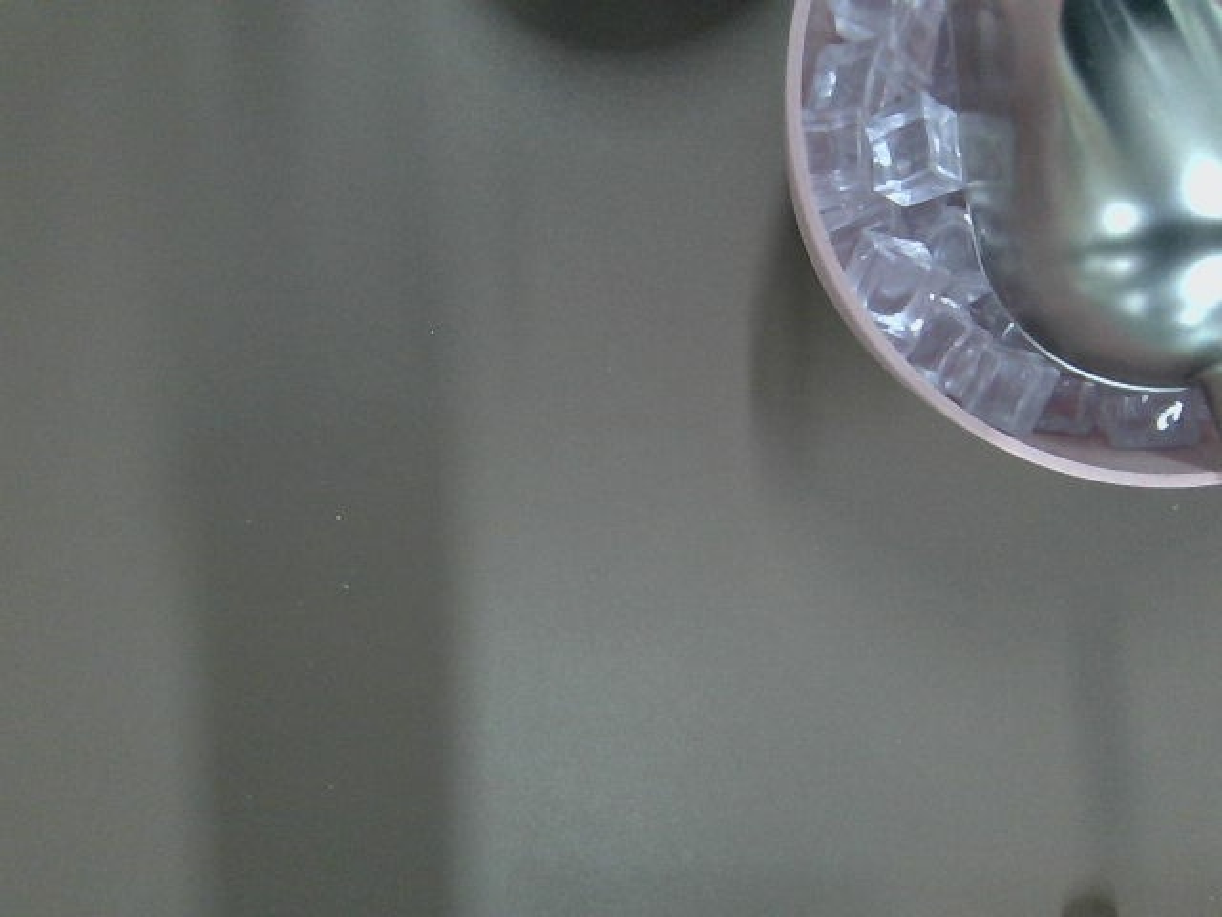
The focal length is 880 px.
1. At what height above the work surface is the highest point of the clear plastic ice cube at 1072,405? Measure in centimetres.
6.9
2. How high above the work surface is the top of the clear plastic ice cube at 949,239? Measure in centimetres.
6.5
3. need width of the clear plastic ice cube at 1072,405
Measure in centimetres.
1.3
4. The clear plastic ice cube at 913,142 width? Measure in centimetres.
2.4
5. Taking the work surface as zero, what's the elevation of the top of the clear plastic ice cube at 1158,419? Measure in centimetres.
7.4
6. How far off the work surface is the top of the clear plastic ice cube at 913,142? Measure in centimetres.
6.0
